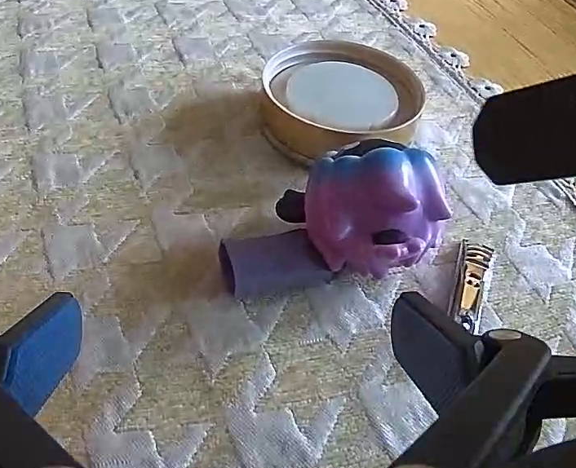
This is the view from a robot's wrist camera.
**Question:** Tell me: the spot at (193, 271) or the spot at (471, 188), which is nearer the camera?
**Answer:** The spot at (193, 271)

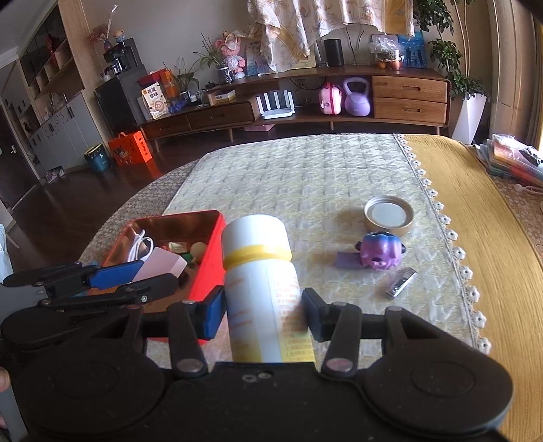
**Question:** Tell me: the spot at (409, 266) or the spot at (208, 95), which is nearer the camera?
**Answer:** The spot at (409, 266)

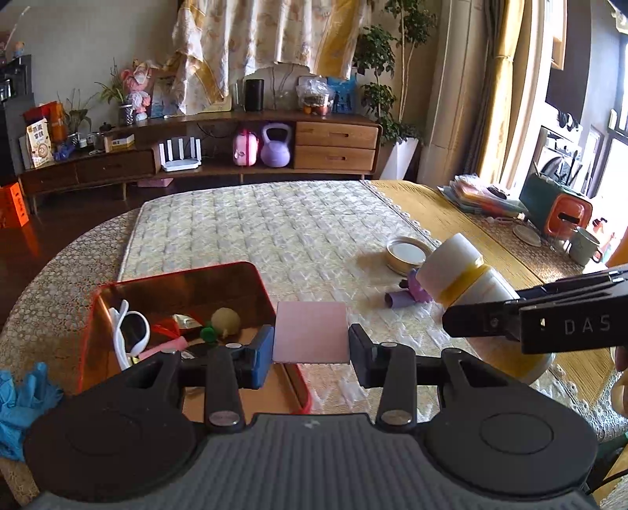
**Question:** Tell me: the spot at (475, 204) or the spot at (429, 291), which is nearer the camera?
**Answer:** The spot at (429, 291)

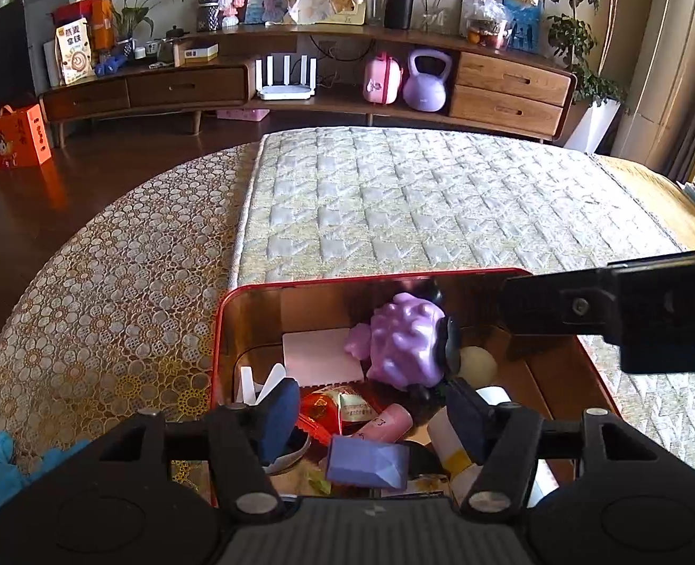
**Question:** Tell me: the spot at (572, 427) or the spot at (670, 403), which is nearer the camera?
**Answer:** The spot at (572, 427)

